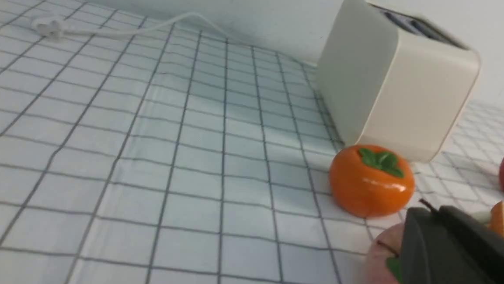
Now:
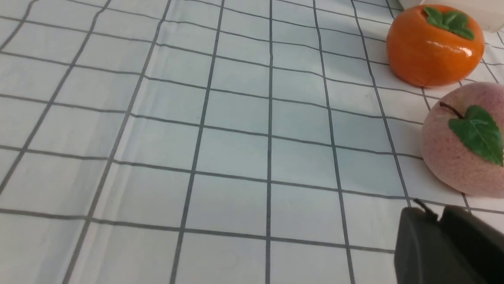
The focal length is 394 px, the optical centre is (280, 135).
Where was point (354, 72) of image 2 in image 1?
[301, 203]
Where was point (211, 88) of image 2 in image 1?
[161, 226]
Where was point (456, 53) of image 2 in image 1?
[390, 189]
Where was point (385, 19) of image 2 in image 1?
[328, 151]
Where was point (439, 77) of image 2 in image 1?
[377, 209]
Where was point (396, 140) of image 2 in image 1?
[342, 274]
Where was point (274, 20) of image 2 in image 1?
[226, 154]
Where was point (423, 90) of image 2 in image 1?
[365, 221]
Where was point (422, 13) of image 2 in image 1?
[357, 154]
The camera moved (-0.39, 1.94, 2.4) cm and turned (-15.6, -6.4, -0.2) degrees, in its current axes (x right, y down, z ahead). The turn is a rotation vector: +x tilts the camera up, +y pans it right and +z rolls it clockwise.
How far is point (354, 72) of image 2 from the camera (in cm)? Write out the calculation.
Match in image 1: (301, 203)
Lens distortion: small
With the camera's turn undone = (301, 203) rotated by (15.6, 6.4, 0.2) degrees = (345, 95)
Parallax in y = 95 - 72 = 23 px
Pixels from centre = 95 - 135 = -40 px
Depth = (focal length · move down - pixels from centre · move ahead) / parallax = (394 · 1.94 - (-40) · 2.4) / 23 = (764.36 - (-96)) / 23 = 860.36 / 23 = 37.4 cm
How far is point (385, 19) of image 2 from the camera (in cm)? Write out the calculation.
Match in image 1: (328, 151)
Lens distortion: small
With the camera's turn undone = (328, 151) rotated by (15.6, 6.4, 0.2) degrees = (376, 41)
Parallax in y = 41 - 19 = 22 px
Pixels from centre = 41 - 135 = -94 px
Depth = (focal length · move down - pixels from centre · move ahead) / parallax = (394 · 1.94 - (-94) · 2.4) / 22 = (764.36 - (-225.6)) / 22 = 989.96 / 22 = 45.0 cm
